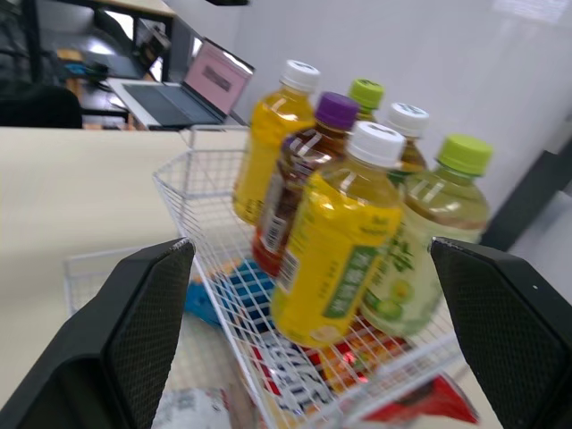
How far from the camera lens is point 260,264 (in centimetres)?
30.8

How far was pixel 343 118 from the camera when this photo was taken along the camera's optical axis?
24.9 cm

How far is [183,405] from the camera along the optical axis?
29.8 centimetres

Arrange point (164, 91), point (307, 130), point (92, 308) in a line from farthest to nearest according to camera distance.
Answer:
point (164, 91) → point (307, 130) → point (92, 308)

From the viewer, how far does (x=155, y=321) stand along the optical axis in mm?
74

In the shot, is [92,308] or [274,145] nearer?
[92,308]

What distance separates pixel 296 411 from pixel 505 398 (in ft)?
0.846

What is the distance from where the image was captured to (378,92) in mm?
319

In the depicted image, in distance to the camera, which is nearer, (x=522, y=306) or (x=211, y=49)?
(x=522, y=306)

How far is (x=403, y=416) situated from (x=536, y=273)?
0.295 m

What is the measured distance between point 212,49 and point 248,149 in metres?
1.062

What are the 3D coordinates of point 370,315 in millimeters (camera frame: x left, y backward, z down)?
(-68, -290, 84)

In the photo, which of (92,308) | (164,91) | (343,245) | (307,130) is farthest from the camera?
(164,91)

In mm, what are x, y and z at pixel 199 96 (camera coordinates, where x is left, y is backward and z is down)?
(314, -1232, -416)

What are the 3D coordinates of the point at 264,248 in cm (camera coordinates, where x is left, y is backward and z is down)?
(2.1, -30.0, 2.9)

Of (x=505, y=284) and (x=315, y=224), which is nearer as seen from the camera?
(x=505, y=284)

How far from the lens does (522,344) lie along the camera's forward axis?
0.215 ft

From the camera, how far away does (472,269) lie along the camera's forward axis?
0.274ft

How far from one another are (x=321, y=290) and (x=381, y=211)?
6.6 centimetres

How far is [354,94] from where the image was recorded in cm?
32.5

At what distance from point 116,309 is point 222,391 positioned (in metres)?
0.300

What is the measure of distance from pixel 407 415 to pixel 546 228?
56.2 centimetres

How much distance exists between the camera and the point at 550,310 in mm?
63
